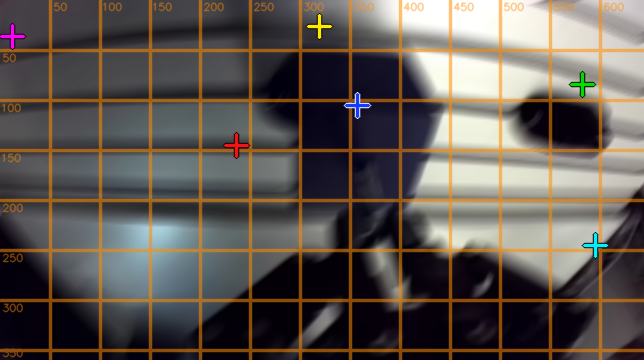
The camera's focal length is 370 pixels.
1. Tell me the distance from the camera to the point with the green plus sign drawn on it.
23.5 centimetres
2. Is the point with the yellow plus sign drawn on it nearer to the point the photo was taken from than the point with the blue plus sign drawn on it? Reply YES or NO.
NO
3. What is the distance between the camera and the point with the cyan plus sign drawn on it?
39.4 centimetres
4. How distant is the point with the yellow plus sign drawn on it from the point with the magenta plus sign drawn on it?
23.4 centimetres
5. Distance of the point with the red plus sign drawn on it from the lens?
29.1 centimetres
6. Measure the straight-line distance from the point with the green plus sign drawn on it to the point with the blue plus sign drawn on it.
21.3 centimetres
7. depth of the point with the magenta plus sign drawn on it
19.5 centimetres
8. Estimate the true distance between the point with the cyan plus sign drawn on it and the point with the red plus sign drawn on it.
48.6 centimetres
